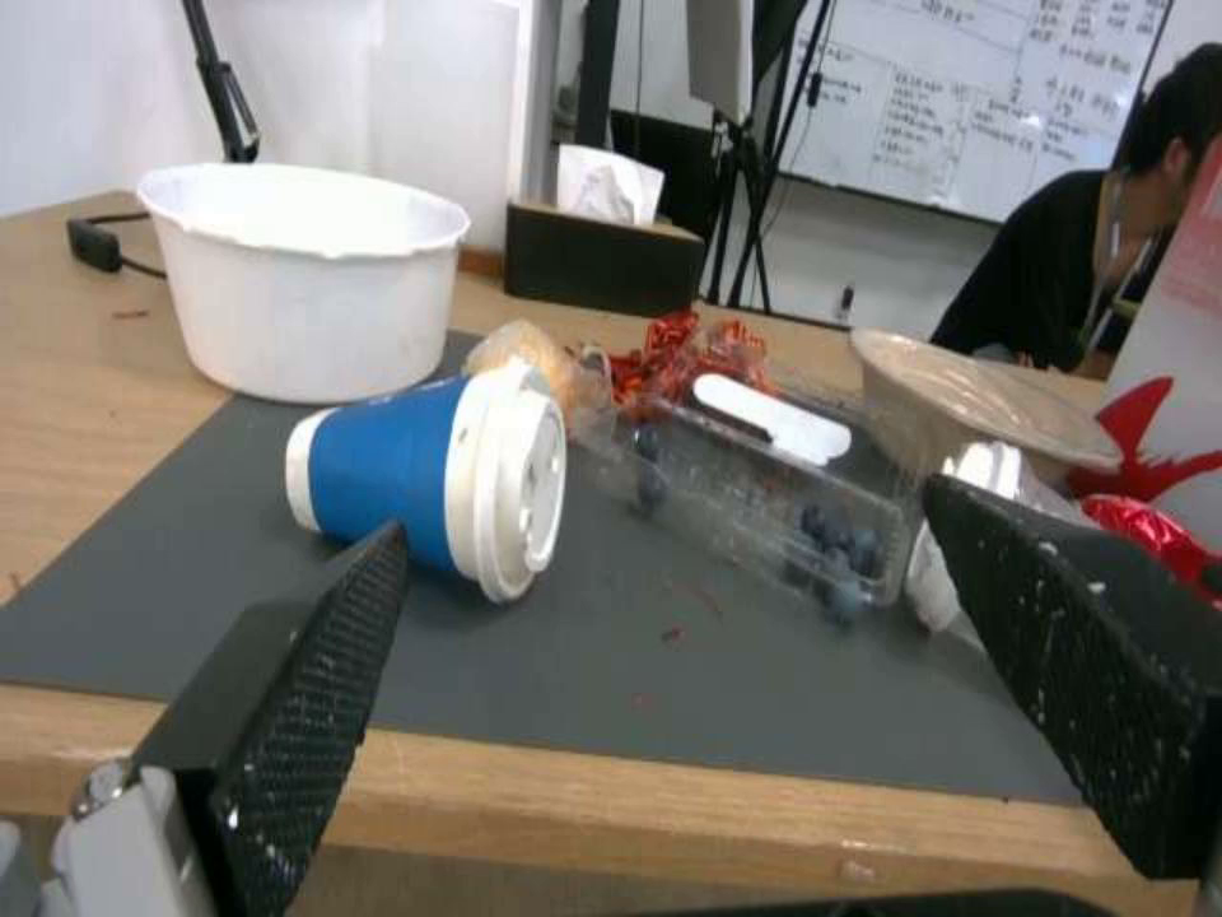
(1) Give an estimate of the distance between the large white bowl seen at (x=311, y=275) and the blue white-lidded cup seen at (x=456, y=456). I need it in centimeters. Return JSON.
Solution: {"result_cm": 19.2}
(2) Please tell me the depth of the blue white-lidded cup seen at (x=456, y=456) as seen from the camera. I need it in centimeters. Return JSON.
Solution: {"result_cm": 26.2}
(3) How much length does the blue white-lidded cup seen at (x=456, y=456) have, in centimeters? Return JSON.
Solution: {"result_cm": 12.1}
